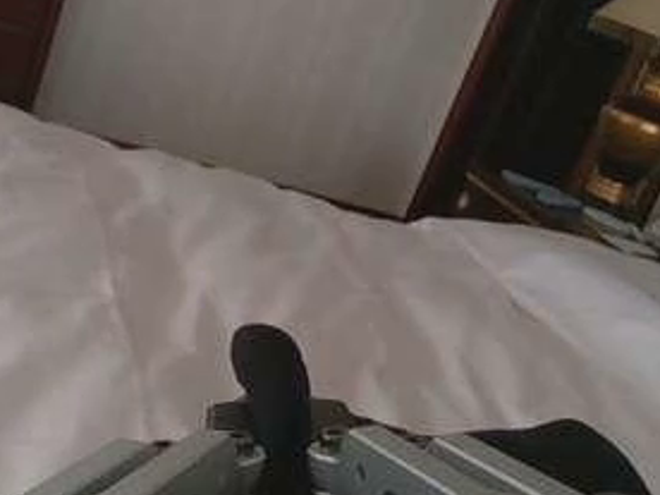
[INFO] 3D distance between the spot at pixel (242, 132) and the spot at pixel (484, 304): 2.4 meters
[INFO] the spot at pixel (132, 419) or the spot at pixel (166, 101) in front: the spot at pixel (132, 419)
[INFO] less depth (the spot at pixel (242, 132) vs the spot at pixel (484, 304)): the spot at pixel (484, 304)
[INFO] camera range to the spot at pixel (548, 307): 1.3 meters
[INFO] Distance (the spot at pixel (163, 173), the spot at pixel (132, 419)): 0.7 meters
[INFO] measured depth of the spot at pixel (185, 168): 1.3 meters
